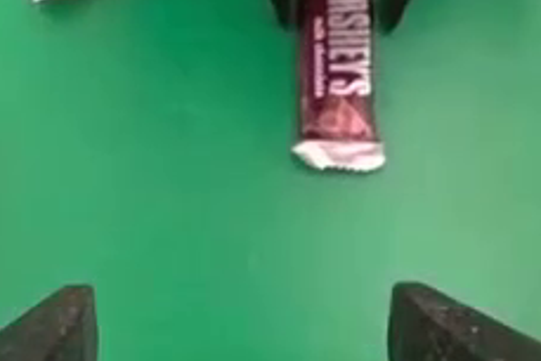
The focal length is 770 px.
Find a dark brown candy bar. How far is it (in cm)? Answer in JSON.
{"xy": [339, 145], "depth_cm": 27.0}
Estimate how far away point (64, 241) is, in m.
0.28
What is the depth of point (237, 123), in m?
0.28
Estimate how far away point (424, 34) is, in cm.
28.3
